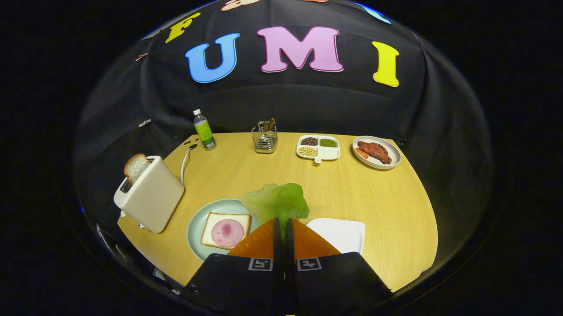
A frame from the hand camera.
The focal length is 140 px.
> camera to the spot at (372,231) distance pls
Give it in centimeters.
Close to 25 centimeters.
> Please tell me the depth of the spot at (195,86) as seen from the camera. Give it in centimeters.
About 56 centimeters from the camera.
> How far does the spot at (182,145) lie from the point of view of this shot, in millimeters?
It's roughly 689 millimeters from the lens.
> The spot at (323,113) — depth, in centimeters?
About 63 centimeters.
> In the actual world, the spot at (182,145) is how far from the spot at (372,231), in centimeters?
Just about 97 centimeters.
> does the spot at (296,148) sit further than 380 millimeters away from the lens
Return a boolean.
True
